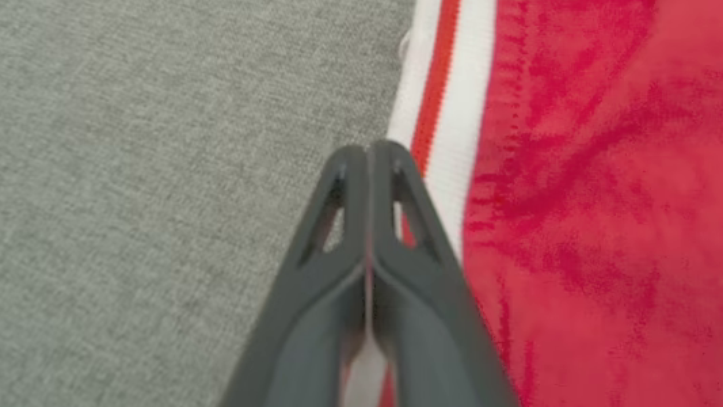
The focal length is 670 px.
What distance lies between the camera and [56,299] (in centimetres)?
14.5

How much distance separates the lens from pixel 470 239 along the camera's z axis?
0.380ft

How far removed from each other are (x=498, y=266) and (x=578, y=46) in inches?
1.65

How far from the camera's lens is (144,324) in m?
0.140

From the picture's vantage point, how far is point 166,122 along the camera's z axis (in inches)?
6.36

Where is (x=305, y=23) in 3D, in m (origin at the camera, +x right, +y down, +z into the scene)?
(-0.015, -0.047, 0.171)

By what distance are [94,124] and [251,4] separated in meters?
0.052

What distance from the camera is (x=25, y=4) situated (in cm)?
19.0

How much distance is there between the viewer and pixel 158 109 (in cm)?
16.4

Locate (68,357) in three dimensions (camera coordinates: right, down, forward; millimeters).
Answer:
(-59, 31, 139)

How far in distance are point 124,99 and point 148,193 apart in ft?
0.098

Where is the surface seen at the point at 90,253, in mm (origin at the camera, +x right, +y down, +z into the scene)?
(-60, 11, 148)

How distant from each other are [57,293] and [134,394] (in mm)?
30

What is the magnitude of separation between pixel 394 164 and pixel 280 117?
0.069 meters

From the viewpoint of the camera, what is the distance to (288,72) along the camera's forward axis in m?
0.164

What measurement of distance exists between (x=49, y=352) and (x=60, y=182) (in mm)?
40

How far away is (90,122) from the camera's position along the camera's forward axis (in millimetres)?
165

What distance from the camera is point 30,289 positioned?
147 millimetres
